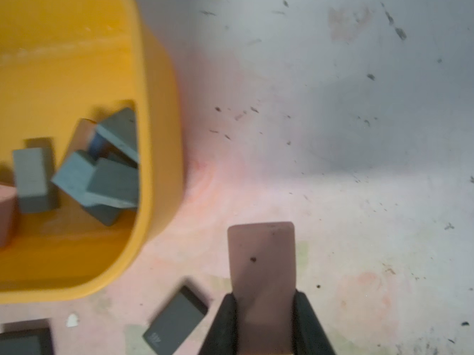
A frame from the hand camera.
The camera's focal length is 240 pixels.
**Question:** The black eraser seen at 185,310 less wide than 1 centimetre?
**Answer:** nope

